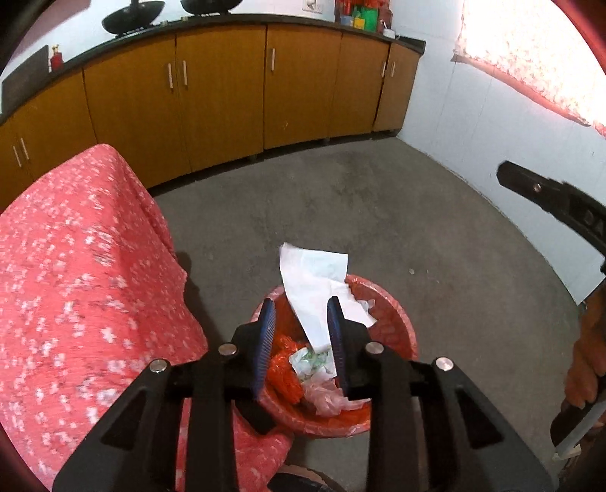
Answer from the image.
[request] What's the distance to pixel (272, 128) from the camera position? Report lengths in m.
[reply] It's about 1.06 m away.
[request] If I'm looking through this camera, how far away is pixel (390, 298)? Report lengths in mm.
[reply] Around 389 mm.
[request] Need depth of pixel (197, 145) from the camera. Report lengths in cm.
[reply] Approximately 90 cm.
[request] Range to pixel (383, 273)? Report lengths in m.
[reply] 0.77 m or so.
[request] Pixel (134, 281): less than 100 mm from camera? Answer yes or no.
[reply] no
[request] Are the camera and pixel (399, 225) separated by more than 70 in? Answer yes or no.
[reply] no
